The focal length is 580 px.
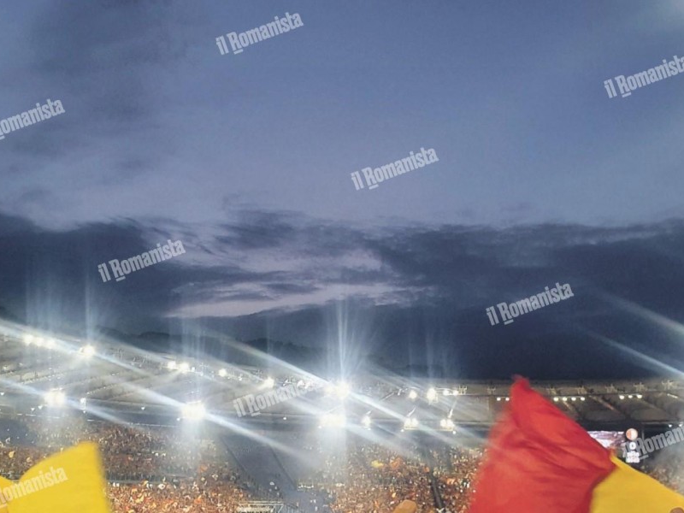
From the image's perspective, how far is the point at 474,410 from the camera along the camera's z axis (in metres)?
28.8

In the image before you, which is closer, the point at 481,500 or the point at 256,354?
the point at 481,500

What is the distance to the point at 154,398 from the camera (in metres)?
25.3

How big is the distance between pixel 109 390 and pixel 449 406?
1625 centimetres

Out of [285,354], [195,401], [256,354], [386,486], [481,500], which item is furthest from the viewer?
[285,354]

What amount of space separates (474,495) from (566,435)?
747 millimetres

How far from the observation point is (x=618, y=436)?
21.1 m

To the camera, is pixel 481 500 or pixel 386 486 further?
pixel 386 486

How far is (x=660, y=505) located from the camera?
132 inches

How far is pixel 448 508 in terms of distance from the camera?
677 inches

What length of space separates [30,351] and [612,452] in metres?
26.7

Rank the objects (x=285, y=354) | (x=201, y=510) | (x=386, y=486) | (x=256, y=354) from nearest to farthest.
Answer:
(x=201, y=510)
(x=386, y=486)
(x=256, y=354)
(x=285, y=354)

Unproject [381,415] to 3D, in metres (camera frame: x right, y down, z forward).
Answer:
(1.82, 7.32, 26.71)

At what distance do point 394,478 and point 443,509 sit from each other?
17.1 ft

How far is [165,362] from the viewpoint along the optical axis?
2696cm

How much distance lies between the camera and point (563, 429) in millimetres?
3662

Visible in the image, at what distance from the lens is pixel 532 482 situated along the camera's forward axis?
3595 mm

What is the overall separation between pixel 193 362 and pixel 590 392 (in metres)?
18.4

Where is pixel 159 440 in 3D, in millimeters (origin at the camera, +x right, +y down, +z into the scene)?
(-8547, 8636, 27240)

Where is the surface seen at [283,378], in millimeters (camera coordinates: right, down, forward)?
(-2905, 6051, 28876)

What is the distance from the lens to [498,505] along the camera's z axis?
11.8ft

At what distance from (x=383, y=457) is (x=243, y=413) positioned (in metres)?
6.43
